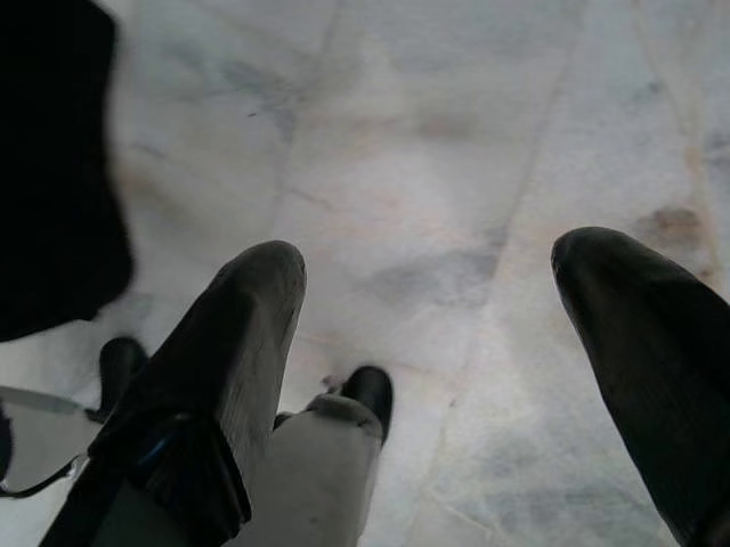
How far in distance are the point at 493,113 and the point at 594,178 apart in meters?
0.16

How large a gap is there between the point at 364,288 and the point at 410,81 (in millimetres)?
288

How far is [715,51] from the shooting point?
0.60 m

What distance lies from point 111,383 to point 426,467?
1.466 feet

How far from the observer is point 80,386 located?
25.77 inches

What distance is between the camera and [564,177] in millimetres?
615

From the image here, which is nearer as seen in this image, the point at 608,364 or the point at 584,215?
the point at 608,364

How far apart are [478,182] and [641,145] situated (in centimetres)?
22.4

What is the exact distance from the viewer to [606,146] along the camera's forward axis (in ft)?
2.01

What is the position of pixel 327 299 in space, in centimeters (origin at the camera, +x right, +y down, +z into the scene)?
(-5.0, 4.2, 63.5)

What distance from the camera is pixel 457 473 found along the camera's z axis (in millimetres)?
632

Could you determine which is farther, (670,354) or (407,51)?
(407,51)

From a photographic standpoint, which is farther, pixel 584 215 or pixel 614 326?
pixel 584 215

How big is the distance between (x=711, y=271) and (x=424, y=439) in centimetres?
45.2

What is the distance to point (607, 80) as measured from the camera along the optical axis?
608mm

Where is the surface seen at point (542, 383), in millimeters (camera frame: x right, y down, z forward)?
(245, 157, 627)

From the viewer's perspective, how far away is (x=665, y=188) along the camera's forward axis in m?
0.61

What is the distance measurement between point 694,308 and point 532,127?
60.8 centimetres

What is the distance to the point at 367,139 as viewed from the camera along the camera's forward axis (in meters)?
0.62

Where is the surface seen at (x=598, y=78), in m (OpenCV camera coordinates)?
(0.313, -0.255, 0.608)

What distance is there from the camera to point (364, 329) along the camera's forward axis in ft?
2.08
